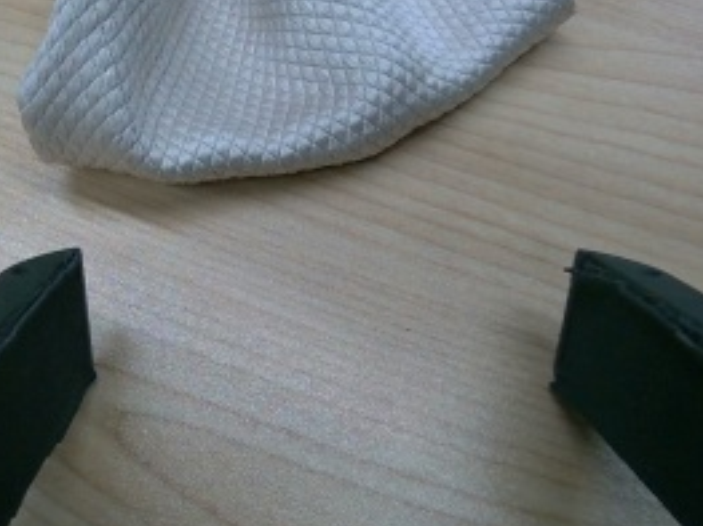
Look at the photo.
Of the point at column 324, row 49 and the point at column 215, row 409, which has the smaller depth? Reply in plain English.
Of the point at column 324, row 49 and the point at column 215, row 409, nearest the camera position is the point at column 215, row 409.
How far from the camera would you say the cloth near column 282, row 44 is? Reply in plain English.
The distance from the camera to the cloth near column 282, row 44 comes out to 12.3 centimetres.
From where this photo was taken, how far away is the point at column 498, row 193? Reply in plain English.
The range from the camera to the point at column 498, row 193 is 12.2 centimetres.
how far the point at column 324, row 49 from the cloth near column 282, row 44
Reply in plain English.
Going straight from the point at column 324, row 49 to the cloth near column 282, row 44 covers 1.1 centimetres.
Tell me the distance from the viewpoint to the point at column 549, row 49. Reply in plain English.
The point at column 549, row 49 lies at roughly 14.2 centimetres from the camera.
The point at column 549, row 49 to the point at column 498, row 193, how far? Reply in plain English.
The actual distance between the point at column 549, row 49 and the point at column 498, row 193 is close to 4.5 centimetres.
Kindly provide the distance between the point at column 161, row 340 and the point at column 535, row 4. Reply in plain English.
Going straight from the point at column 161, row 340 to the point at column 535, row 4 covers 10.7 centimetres.
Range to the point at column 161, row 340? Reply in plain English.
The distance from the camera to the point at column 161, row 340 is 10.0 centimetres.
